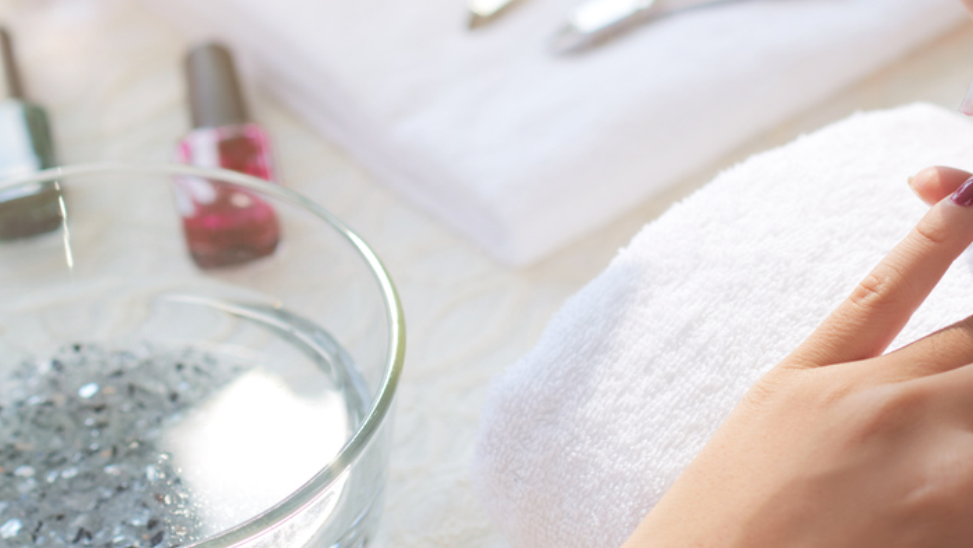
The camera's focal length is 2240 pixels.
What's the camera's distance to the pink nail polish bottle at (230,150)?
Around 61.7 centimetres.

Distance of the clear glass polish bottle at (4,143) from the lens?
Around 61.9 centimetres.

Find the real distance, not the image one, between the pink nail polish bottle at (230,150) and the clear glass polish bottle at (4,143).
Around 6.3 centimetres.

